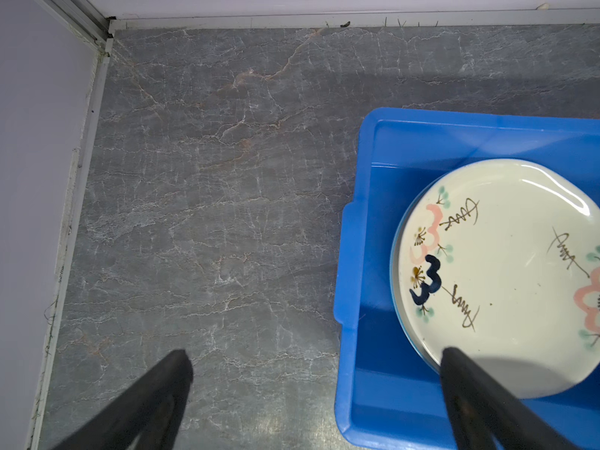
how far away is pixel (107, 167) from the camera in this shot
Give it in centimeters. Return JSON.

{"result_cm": 35.7}

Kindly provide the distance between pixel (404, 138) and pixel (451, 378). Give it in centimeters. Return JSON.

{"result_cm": 19.4}

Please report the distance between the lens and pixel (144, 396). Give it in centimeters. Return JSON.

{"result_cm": 7.5}

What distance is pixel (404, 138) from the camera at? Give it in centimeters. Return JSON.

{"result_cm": 22.9}

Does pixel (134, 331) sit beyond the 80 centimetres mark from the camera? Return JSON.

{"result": false}

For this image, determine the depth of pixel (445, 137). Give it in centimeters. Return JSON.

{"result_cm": 21.8}

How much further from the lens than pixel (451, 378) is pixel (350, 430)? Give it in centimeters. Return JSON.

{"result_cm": 10.0}

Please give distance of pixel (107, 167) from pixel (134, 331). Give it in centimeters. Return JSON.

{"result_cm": 20.8}

